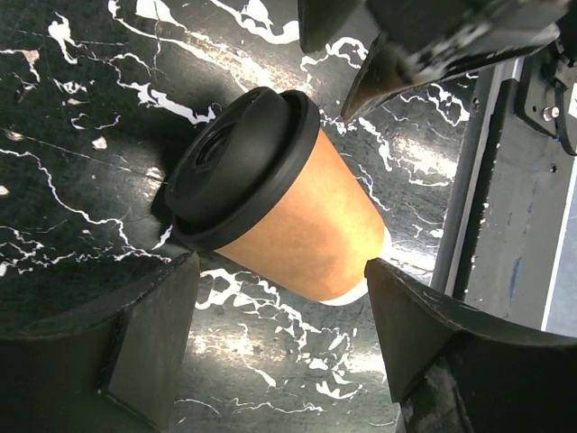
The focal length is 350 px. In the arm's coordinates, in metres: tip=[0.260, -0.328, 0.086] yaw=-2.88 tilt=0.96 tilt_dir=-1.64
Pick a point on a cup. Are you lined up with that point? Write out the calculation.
Cup: pixel (306, 225)
Spot straight below the gripper: (277, 263)
Gap right in the image ≈ 0.008 m
Gap up in the image ≈ 0.017 m
Image right, in the arm's axes = (cos(yaw), sin(yaw)) = (cos(-2.88), sin(-2.88)) = (-0.966, -0.259)
Image up, in the arm's axes = (-sin(yaw), cos(yaw)) = (0.259, -0.966)
Move = gap right × image right + gap up × image up = 0.008 × (-0.966, -0.259) + 0.017 × (0.259, -0.966) = (-0.003, -0.018) m
Target = tip + move = (0.260, -0.328) + (-0.003, -0.018) = (0.257, -0.346) m
Distance to move = √((-0.003)² + (-0.018)²) = 0.018 m
Lined up (within 0.02 m)? 0.018 < 0.02, so yes
